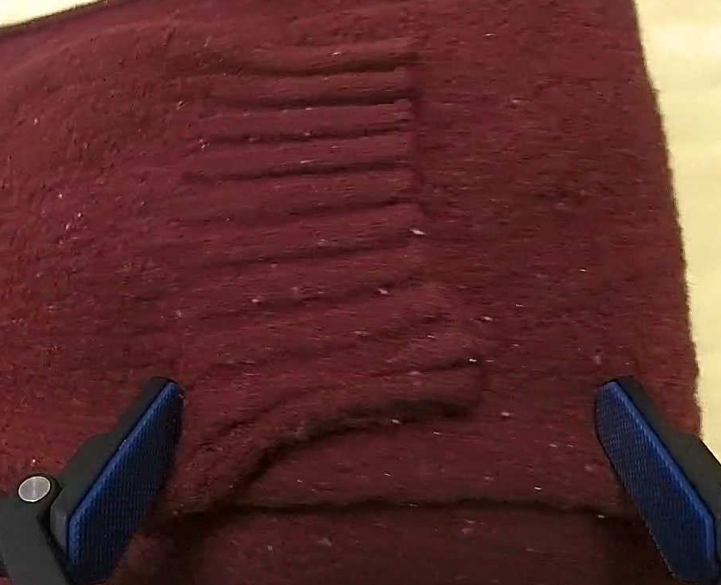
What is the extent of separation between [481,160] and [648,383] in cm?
7.3

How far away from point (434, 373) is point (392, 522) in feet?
0.12

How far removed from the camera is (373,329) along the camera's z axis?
0.11 metres

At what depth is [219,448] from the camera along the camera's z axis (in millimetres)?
107

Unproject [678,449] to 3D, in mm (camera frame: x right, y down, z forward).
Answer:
(59, 32, 75)

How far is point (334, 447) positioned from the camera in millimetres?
109

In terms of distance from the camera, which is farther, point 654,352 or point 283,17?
point 283,17

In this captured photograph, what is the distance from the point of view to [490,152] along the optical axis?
12.5cm

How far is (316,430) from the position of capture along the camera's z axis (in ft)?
0.35

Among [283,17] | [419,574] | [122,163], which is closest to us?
[419,574]

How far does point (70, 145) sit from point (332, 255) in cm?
10.2

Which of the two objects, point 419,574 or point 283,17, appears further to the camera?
point 283,17

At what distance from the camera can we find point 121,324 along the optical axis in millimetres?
124

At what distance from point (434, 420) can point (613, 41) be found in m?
0.12

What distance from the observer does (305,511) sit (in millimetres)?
109

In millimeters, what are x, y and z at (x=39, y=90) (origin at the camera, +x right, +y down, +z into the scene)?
(-127, -73, 148)

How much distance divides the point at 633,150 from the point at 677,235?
1.03 inches

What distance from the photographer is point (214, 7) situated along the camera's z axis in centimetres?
16.5

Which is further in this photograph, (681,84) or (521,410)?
(681,84)

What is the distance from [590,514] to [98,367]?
0.13 m

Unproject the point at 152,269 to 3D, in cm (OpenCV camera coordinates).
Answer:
(-5.7, -0.5, 12.5)

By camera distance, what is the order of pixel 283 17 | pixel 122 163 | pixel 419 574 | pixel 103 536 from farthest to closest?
pixel 283 17, pixel 122 163, pixel 419 574, pixel 103 536

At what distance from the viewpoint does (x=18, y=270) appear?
0.435 feet
